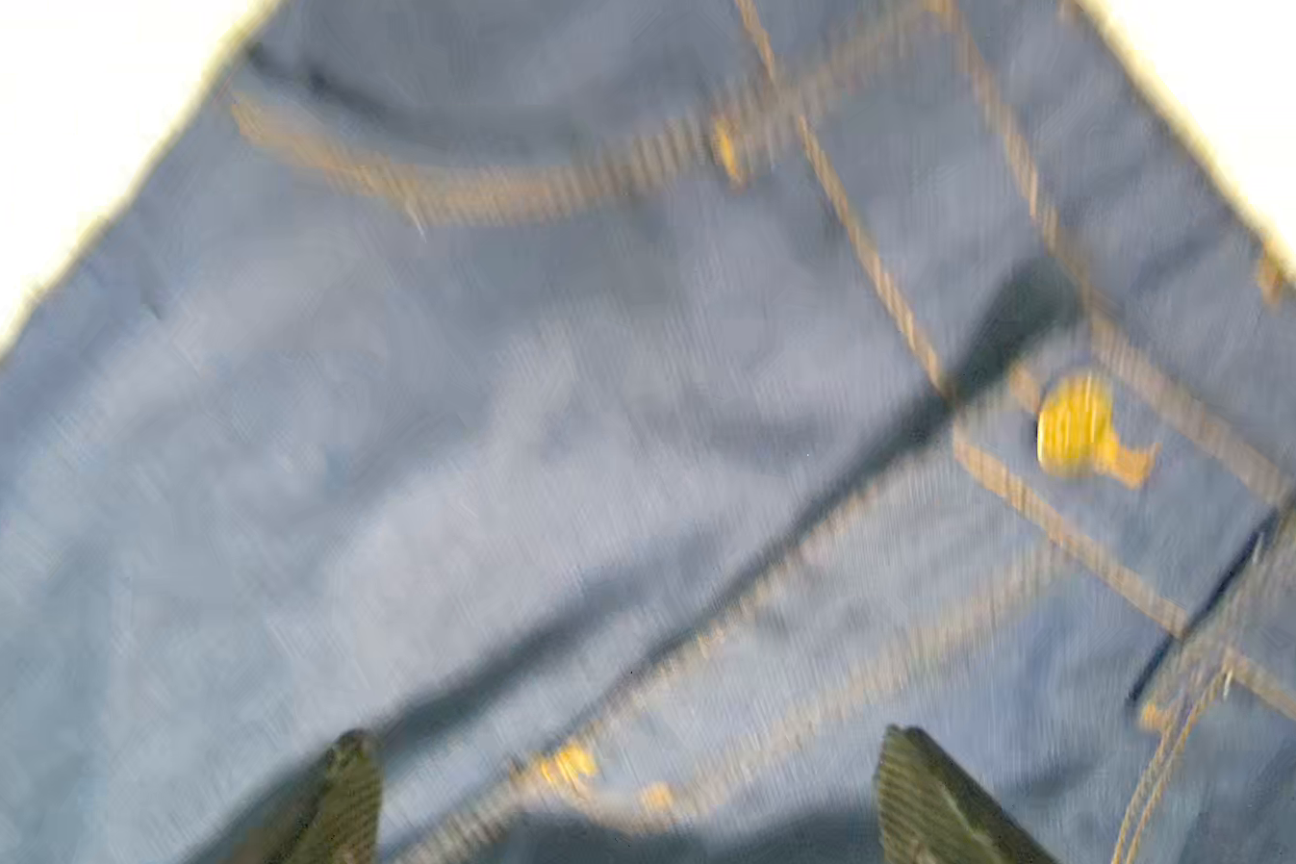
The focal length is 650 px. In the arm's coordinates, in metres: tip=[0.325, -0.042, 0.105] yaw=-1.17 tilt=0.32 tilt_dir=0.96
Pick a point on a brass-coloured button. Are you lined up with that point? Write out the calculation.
Brass-coloured button: pixel (1070, 425)
Spot straight below the gripper: (672, 516)
Offset right in the image ≈ 0.103 m
Offset up in the image ≈ 0.030 m
Image right, in the arm's axes = (cos(yaw), sin(yaw)) = (cos(-1.17), sin(-1.17)) = (0.390, -0.921)
Image up, in the arm's axes = (-sin(yaw), cos(yaw)) = (0.921, 0.390)
Move = offset right * image right + offset up * image up = 0.103 * (0.390, -0.921) + 0.030 * (0.921, 0.390) = (0.068, -0.083) m
New position = tip + move = (0.325, -0.042) + (0.068, -0.083) = (0.393, -0.125) m
Distance to move = sqrt(0.068^2 + (-0.083)^2) = 0.107 m
Lined up (within 0.02 m)? 0.107 >= 0.02, so no
